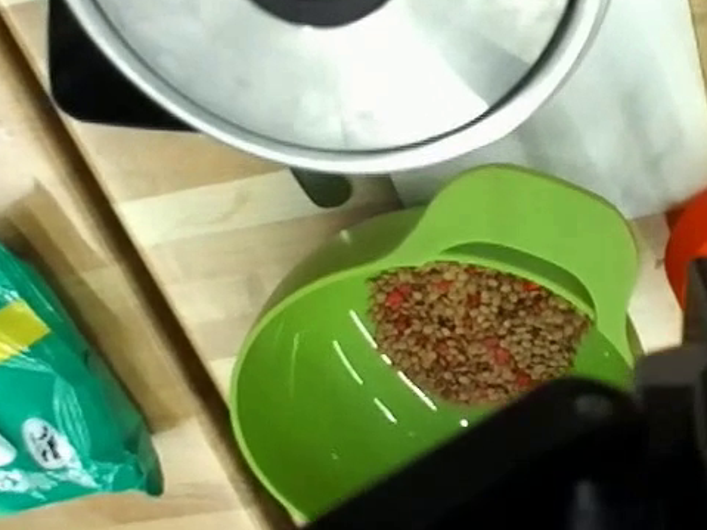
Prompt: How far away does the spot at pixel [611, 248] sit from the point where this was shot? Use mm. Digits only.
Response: 450

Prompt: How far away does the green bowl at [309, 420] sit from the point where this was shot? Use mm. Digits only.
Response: 530

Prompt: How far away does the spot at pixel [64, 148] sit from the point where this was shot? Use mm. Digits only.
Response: 540

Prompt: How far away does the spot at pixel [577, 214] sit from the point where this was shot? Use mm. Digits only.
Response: 453

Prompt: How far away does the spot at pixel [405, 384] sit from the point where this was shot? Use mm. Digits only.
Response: 564

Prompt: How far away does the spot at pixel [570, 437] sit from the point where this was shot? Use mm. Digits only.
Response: 112

